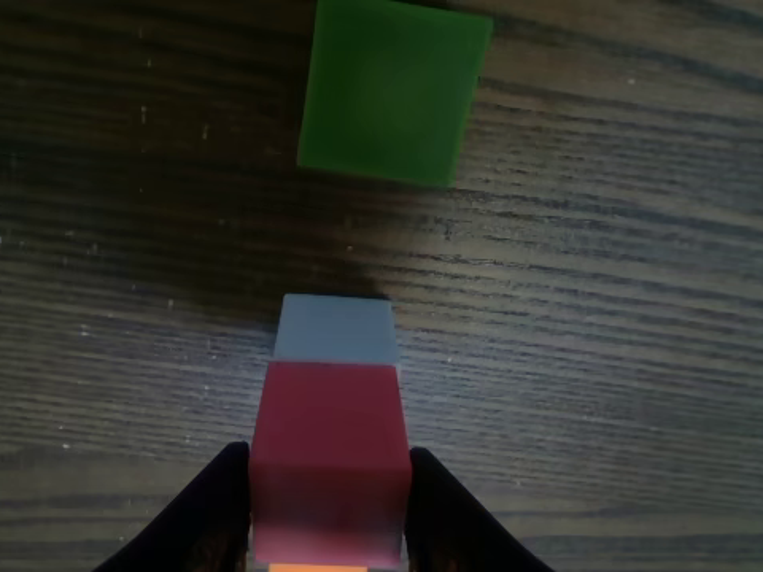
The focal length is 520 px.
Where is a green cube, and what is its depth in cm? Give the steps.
Position in the image: (398, 53)
Edge pixels: (308, 78), (470, 101)
Size in pixels = sqrt((470 - 308)**2 + (101 - 78)**2) = 164 px
True size ~ 2.5 cm
Depth = focal length * true size / size in pixels = 520 * 2.5 / 164 = 7.9 cm
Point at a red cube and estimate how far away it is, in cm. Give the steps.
Position in the image: (329, 450)
Edge pixels: (250, 461), (410, 467)
Size in pixels = sqrt((410 - 250)**2 + (467 - 461)**2) = 160 px
True size ~ 2.5 cm
Depth = focal length * true size / size in pixels = 520 * 2.5 / 160 = 8.1 cm
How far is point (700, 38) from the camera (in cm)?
9.7
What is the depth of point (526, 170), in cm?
11.0
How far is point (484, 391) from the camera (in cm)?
13.7
